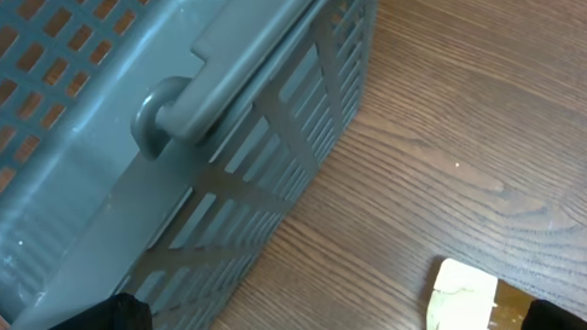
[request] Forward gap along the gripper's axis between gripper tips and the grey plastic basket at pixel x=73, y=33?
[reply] 279 millimeters.
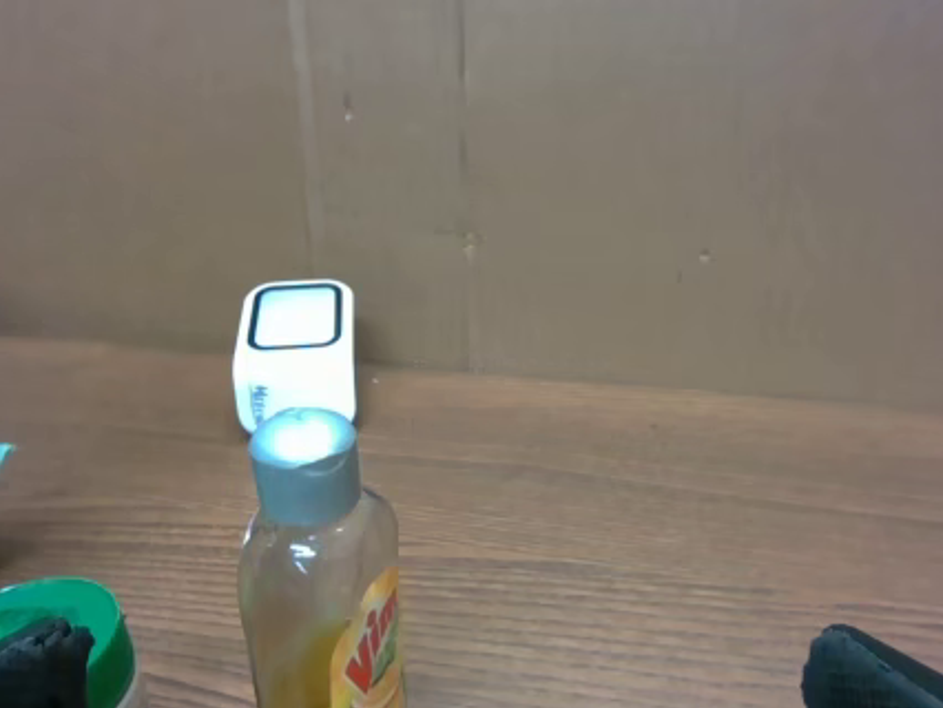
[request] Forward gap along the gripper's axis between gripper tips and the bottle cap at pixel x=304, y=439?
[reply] 110 millimeters.
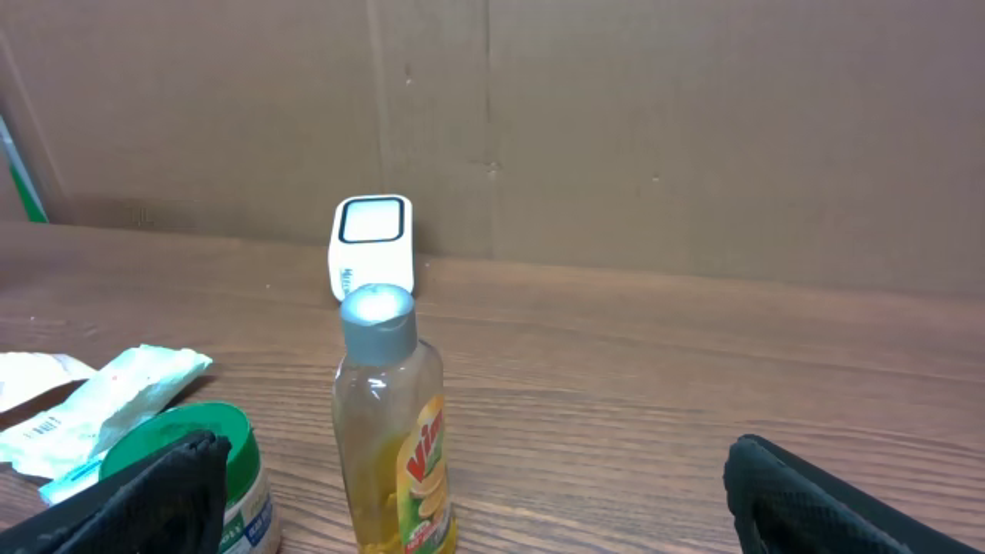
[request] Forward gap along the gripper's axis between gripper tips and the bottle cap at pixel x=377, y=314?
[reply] 106 millimeters.
